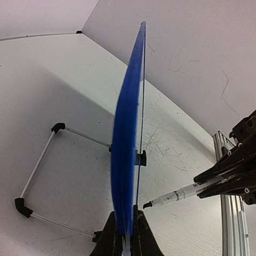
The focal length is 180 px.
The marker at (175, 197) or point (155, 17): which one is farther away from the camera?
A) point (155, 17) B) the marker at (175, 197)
A
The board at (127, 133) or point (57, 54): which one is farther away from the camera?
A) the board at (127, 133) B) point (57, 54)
B
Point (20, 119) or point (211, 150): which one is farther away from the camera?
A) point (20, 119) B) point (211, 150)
B
